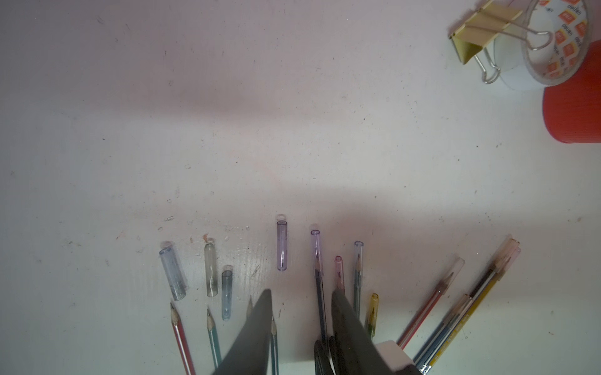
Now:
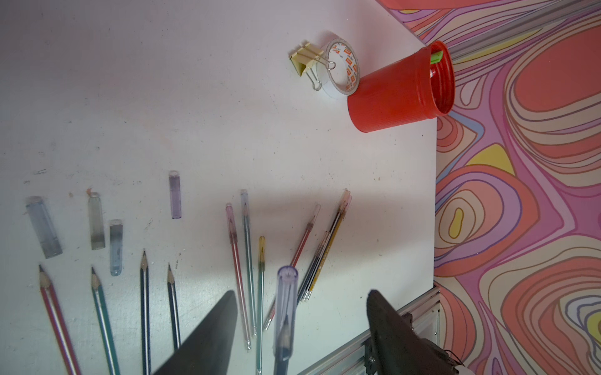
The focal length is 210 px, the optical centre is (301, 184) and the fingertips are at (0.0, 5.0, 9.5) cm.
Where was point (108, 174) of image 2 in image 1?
[221, 220]
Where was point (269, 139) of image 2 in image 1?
[400, 168]
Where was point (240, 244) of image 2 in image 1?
[347, 301]
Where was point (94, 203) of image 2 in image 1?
[209, 251]
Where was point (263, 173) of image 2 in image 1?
[386, 215]
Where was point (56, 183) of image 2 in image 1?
[181, 229]
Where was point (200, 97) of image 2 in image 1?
[316, 120]
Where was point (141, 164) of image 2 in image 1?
[251, 208]
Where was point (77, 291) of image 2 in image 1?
[197, 327]
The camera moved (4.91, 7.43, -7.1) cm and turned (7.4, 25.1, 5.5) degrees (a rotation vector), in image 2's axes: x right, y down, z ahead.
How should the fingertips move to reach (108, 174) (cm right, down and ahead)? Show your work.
Same point in image 1: (221, 220)
Lens distortion: small
Corrected for the turn = (221, 220) rotated by (-7.4, -25.1, -5.5) degrees = (84, 283)
Parallax in y = 283 - 174 = 109 px
Pixels from centre = 283 - 184 = 99 px
Depth = (focal length * move down - pixels from centre * move ahead) / parallax = (210 * 7.43 - 99 * (-7.1)) / 109 = (1560.3 - (-702.9)) / 109 = 2263.2 / 109 = 20.8 cm
Right of the camera = (x - centre x) * depth / focal length = (108 - 301) * 20.8 / 210 = -19.1 cm
Down from the camera = (y - centre y) * depth / focal length = (174 - 184) * 20.8 / 210 = -1.0 cm
Offset = (right, down, depth) - fingertips = (-19.1, -1.0, 20.8) - (0.0, 5.0, 9.5) = (-19.1, -6.0, 11.3) cm
Between the fingers? no
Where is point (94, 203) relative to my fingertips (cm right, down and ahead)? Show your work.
Same point in image 1: (209, 251)
Lens distortion: small
Corrected for the turn = (209, 251) rotated by (-7.4, -25.1, -5.5) degrees = (61, 336)
Parallax in y = 336 - 203 = 133 px
Pixels from centre = 336 - 184 = 152 px
Depth = (focal length * move down - pixels from centre * move ahead) / parallax = (210 * 7.43 - 152 * (-7.1)) / 133 = (1560.3 - (-1079.2)) / 133 = 2639.5 / 133 = 19.8 cm
Right of the camera = (x - centre x) * depth / focal length = (94 - 301) * 19.8 / 210 = -19.5 cm
Down from the camera = (y - centre y) * depth / focal length = (203 - 184) * 19.8 / 210 = 1.8 cm
Offset = (right, down, depth) - fingertips = (-19.5, 1.8, 19.8) - (0.0, 5.0, 9.5) = (-19.5, -3.2, 10.3) cm
Between the fingers? no
